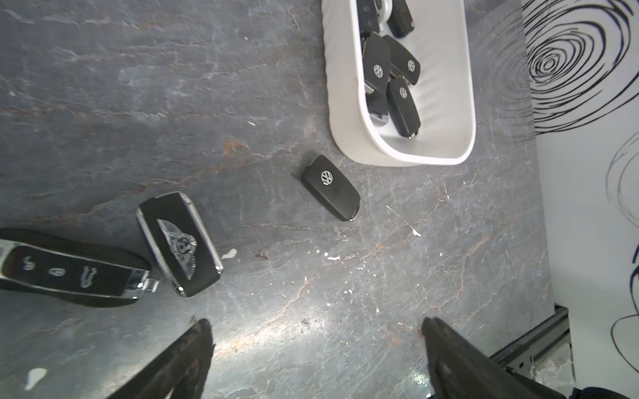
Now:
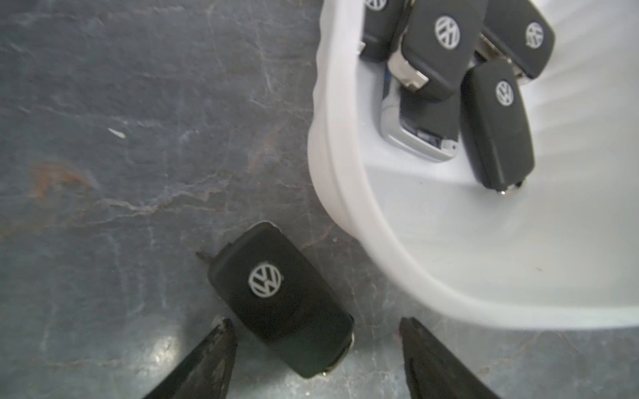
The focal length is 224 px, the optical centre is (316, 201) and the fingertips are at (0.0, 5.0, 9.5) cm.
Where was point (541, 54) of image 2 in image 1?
[415, 73]
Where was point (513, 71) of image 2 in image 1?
[405, 82]
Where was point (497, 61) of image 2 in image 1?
[398, 77]
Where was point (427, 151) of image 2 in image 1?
[376, 120]
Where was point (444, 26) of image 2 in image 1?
[377, 68]
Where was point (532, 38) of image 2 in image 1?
[410, 67]
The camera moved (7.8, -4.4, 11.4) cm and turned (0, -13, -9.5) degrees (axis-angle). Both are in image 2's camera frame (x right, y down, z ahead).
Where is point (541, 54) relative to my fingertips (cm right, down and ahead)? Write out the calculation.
Match in image 1: (415, 73)
Lens distortion: small
With the camera's turn undone = (415, 73) rotated by (0, 13, 9.5) degrees = (508, 79)
Shift in x = 508 - 541 = -33 px
Pixels from centre = 508 - 316 = 192 px
Depth = (focal length * move right - pixels from centre * move ahead) / shift = (224 * 7.8 - 192 * 11.4) / (-33) = (1747.2 - 2188.8) / (-33) = -441.6 / (-33) = 13.4 cm
Right of the camera ≈ 13.5 cm
Down from the camera ≈ -8.4 cm
Offset = (right, down, depth) - fingertips = (13.5, -8.4, 13.4) - (0.0, 5.0, 9.5) = (13.5, -13.4, 3.9) cm
Between the fingers? no
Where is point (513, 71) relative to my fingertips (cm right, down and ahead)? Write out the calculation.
Match in image 1: (405, 82)
Lens distortion: small, but non-square pixels can throw off triangulation
Depth ≈ 12.1 cm
Right of the camera ≈ 10.7 cm
Down from the camera ≈ -6.6 cm
Offset = (right, down, depth) - fingertips = (10.7, -6.6, 12.1) - (0.0, 5.0, 9.5) = (10.7, -11.6, 2.6) cm
Between the fingers? no
